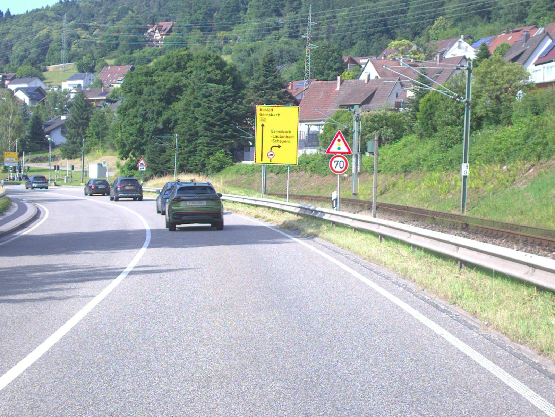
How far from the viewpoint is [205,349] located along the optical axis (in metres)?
10.3

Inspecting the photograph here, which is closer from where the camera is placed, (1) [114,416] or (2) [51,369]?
(1) [114,416]

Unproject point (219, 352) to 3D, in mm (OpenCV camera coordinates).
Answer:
(-496, 1227, 10204)

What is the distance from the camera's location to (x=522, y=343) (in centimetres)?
1059

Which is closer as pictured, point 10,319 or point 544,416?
point 544,416

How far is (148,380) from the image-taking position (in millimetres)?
8759

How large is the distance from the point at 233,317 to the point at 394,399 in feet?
15.8

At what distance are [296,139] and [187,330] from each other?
142 feet

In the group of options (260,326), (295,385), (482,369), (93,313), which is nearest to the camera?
(295,385)

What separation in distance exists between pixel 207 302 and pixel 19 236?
58.1 feet

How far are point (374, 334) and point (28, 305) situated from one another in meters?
4.73

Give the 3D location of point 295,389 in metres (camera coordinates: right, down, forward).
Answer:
(0.12, 1.27, 8.44)

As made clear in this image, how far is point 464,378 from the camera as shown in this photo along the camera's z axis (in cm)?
892

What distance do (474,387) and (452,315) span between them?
435 cm

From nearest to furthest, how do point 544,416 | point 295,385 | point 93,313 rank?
point 544,416
point 295,385
point 93,313

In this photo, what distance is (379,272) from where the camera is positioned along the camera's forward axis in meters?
18.1

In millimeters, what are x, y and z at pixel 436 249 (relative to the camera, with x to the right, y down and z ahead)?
(2553, 652, 19099)

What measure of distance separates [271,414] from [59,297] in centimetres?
794

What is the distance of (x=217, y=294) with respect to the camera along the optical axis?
601 inches

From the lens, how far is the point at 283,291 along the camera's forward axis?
15.5 m

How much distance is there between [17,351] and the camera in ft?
33.8

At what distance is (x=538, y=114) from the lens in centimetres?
7602

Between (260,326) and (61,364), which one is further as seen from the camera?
(260,326)
